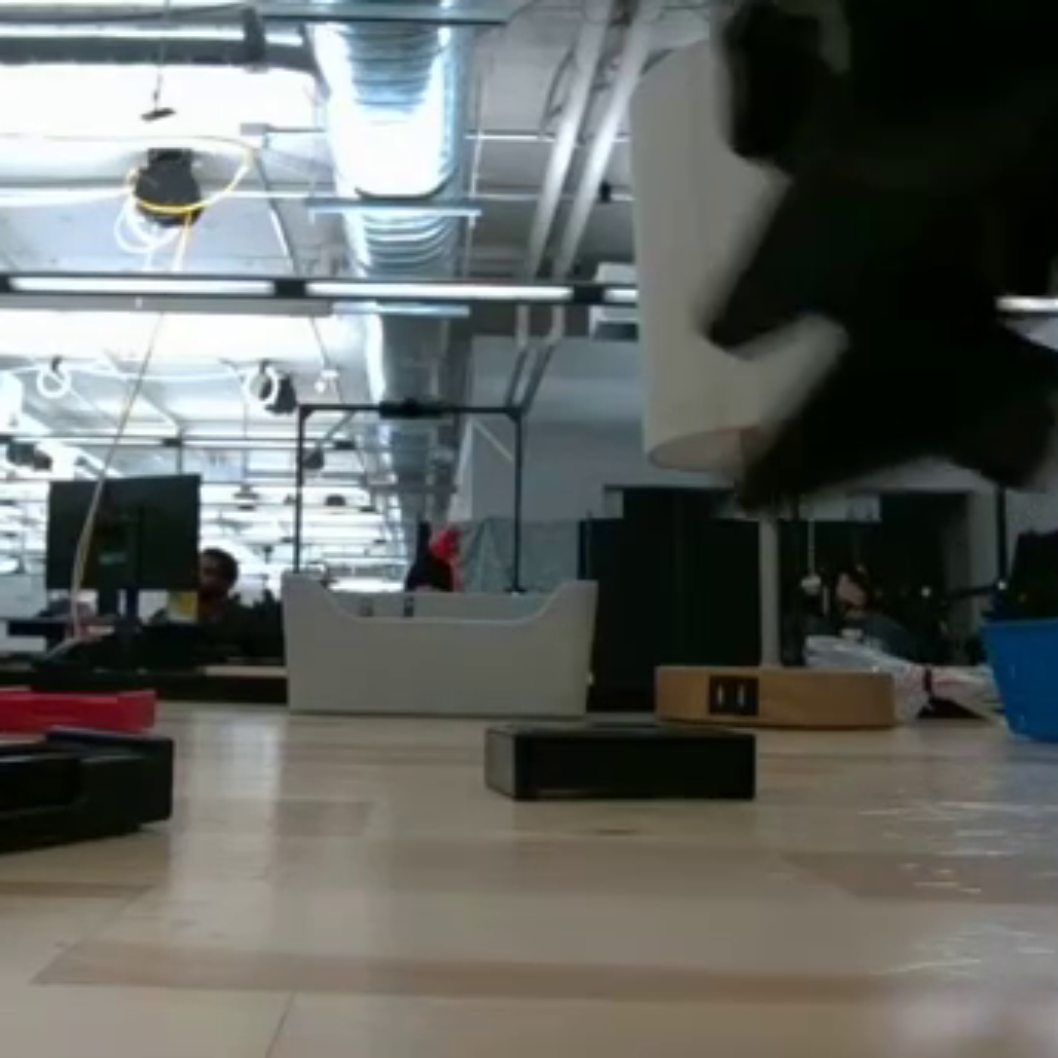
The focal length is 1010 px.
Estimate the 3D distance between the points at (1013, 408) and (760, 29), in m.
0.11
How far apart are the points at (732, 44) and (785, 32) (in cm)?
1.3
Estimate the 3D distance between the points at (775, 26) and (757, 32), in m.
0.005
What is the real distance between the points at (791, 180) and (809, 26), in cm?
8.2
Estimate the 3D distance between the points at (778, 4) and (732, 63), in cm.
2.1
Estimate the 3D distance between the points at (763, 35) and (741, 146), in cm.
3.1
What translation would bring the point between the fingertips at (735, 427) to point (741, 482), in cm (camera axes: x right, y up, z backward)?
0.8, -1.0, -2.1
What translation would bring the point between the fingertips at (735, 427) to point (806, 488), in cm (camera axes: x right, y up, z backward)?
2.0, -1.1, -1.5
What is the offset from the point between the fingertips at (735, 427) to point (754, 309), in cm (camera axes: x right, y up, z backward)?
-0.5, 1.8, 2.4
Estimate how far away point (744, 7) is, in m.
0.24
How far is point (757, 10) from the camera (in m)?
0.24
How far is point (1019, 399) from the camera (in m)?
0.22
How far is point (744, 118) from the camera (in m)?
0.27
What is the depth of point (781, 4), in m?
0.23
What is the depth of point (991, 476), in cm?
27.2
